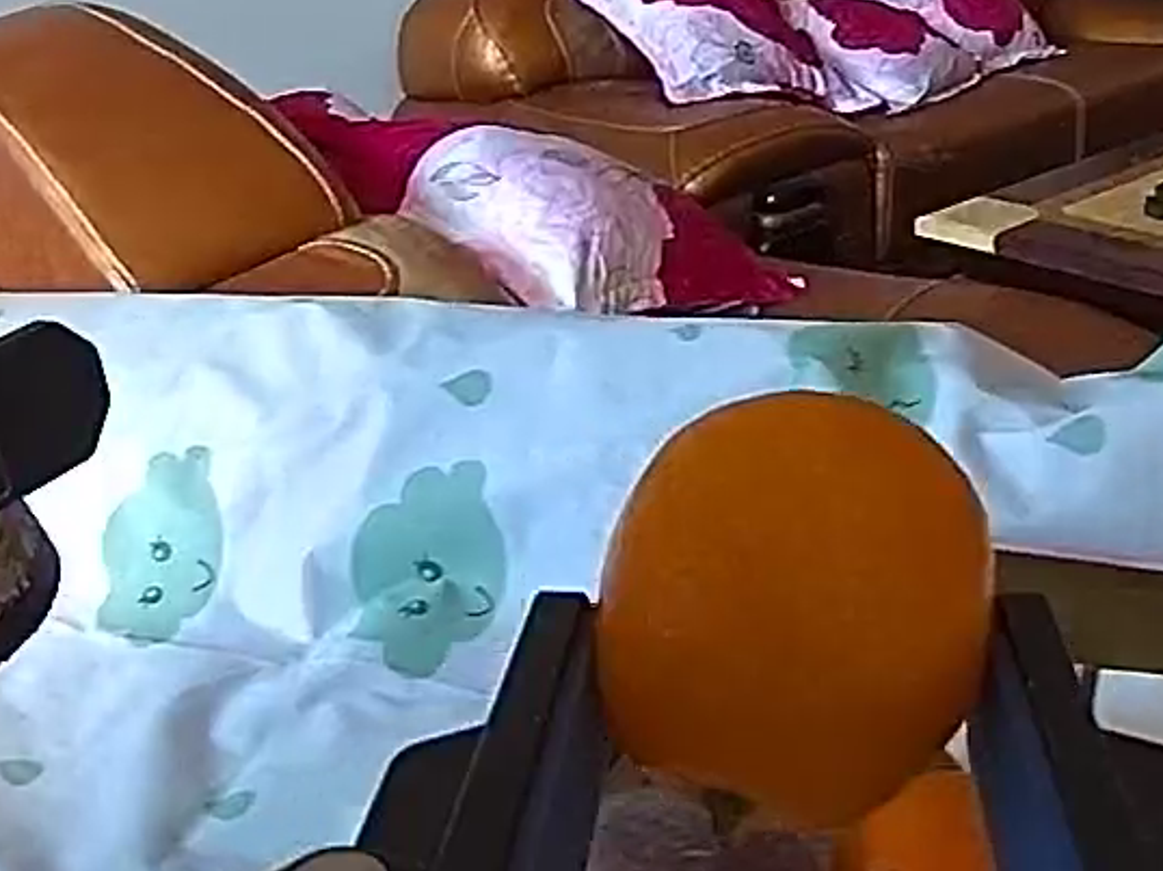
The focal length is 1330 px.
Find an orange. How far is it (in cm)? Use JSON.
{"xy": [792, 599], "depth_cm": 10.7}
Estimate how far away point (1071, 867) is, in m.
0.080
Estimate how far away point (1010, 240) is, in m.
1.713
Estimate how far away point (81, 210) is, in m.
1.135
